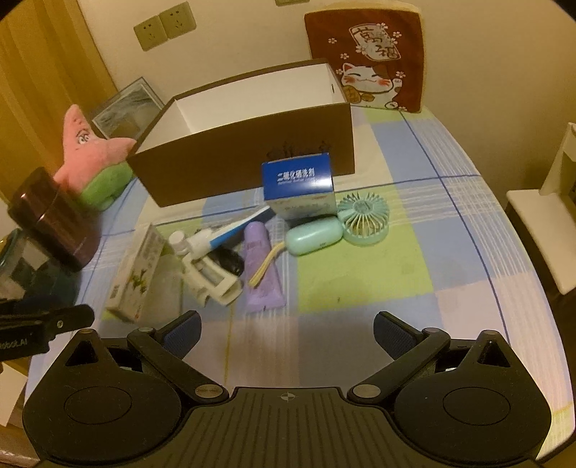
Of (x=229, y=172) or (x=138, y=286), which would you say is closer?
(x=138, y=286)

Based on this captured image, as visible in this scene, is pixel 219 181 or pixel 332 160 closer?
pixel 332 160

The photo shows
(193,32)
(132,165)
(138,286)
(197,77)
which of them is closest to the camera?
(138,286)

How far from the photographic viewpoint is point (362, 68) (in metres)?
0.43

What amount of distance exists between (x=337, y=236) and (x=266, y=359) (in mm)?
157

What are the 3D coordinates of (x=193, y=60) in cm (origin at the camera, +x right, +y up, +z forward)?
(-25.4, 51.1, 56.8)

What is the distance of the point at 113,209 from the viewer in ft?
1.58

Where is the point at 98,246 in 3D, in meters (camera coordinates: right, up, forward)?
(-0.363, 0.004, 0.427)

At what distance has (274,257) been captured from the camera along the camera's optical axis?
321 millimetres

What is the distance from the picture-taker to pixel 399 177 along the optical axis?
0.36 meters

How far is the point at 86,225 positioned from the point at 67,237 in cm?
5.1

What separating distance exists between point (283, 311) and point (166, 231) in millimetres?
245

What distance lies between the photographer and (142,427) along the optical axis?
1.59 inches

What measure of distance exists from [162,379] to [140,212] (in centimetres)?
46.8

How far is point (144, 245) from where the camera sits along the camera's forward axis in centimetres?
30.0

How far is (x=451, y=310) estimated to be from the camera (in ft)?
0.77

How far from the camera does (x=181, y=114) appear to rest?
0.52 m
